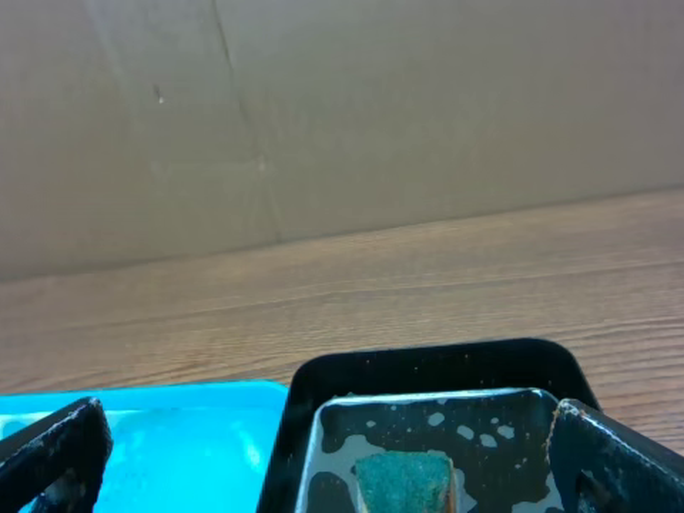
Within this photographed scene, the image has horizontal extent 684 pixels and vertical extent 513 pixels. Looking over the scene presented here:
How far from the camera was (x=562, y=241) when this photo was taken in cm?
51.5

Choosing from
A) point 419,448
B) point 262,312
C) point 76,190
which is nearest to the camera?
point 419,448

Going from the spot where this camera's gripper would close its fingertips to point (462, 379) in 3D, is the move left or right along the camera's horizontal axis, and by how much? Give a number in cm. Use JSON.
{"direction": "right", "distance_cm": 8.9}

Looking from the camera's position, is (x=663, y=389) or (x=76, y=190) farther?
(x=76, y=190)

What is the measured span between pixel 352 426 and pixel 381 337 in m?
0.112

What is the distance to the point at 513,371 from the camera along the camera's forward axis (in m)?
0.323

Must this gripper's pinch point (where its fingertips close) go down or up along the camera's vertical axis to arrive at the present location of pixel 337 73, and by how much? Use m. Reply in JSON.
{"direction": "up", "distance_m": 0.249}

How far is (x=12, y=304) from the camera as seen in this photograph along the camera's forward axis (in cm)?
64.9

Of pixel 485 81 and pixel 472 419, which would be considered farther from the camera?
pixel 485 81

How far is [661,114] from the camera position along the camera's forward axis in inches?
21.05

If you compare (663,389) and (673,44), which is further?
(673,44)

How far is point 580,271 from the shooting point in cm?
45.4

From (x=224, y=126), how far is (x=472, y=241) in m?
0.339

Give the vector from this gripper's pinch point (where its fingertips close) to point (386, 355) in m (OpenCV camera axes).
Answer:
(0.036, 0.037, 0.240)

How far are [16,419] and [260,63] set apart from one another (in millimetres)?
446

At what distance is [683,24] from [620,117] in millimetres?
102

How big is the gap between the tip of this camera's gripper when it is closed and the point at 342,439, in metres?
0.238

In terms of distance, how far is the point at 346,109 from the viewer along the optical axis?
0.560 meters

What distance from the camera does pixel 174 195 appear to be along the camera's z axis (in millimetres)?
635

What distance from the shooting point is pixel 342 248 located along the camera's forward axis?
0.605m

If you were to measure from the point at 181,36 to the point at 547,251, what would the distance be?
0.482 metres

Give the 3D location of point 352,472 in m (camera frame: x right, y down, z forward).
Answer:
(0.007, 0.135, 0.290)

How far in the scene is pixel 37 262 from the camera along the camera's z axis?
0.714m

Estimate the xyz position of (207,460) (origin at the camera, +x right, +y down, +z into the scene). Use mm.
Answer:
(-95, 144, 321)

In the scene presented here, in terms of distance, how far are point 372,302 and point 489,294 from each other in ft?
0.374

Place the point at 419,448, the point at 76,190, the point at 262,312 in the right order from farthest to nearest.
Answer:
the point at 76,190 → the point at 262,312 → the point at 419,448

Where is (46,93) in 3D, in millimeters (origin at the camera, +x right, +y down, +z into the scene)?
(-382, -211, 579)
